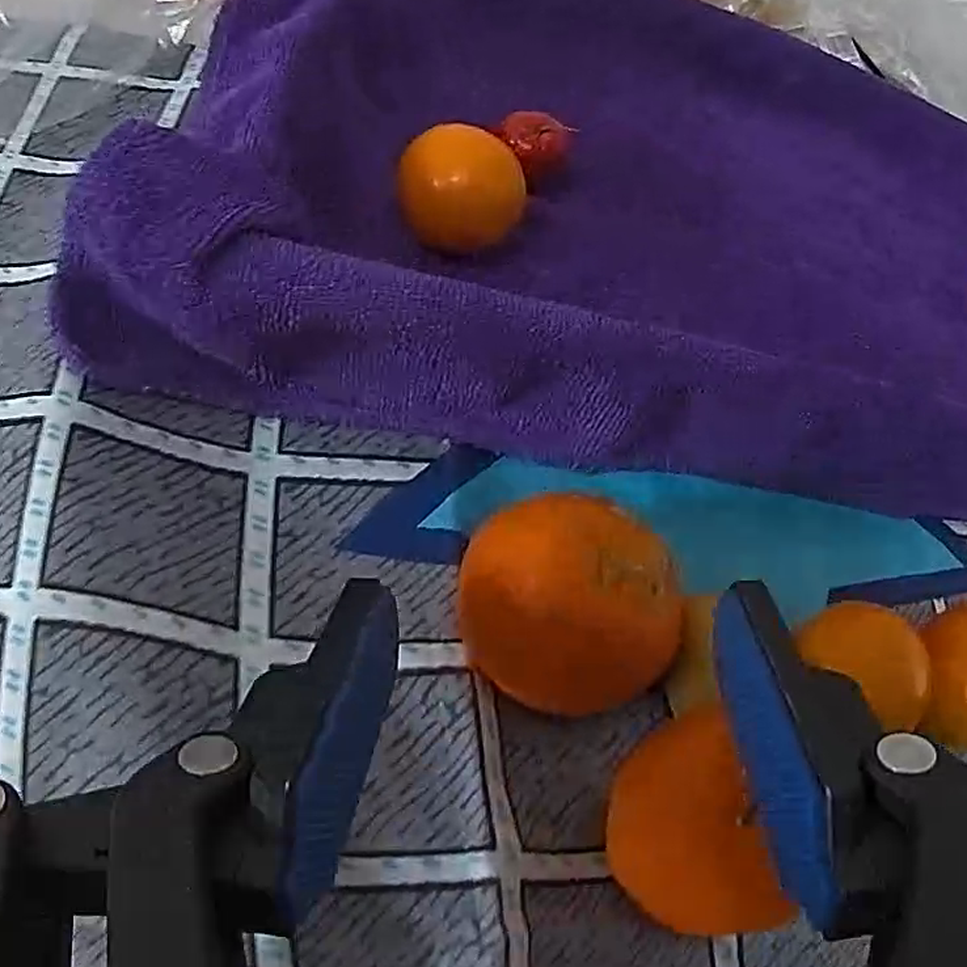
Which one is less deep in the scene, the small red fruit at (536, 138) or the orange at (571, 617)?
The small red fruit at (536, 138) and the orange at (571, 617) differ in depth, and the closer of them is the orange.
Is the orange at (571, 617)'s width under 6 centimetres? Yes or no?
Yes
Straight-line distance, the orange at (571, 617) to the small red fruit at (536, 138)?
The straight-line distance between the orange at (571, 617) and the small red fruit at (536, 138) is 142 millimetres.
